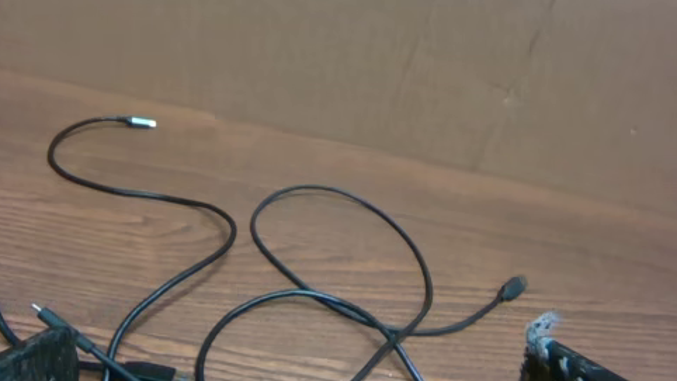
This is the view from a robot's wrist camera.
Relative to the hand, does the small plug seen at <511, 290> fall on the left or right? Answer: right
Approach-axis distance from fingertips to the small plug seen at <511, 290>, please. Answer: 26.5 centimetres
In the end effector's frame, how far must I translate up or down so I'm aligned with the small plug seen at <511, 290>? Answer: down by 19.1 centimetres
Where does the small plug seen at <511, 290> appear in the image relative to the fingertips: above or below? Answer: above
